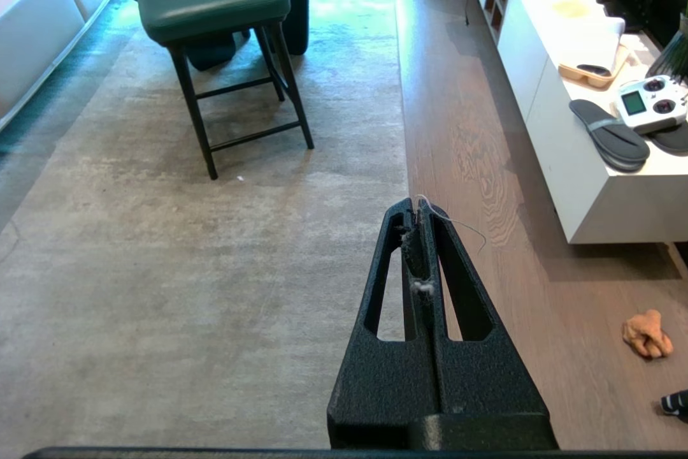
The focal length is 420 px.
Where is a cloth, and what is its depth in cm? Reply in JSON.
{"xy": [647, 335], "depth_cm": 114.9}
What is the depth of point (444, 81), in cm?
198.8
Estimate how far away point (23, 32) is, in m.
1.71
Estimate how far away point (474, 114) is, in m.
1.84
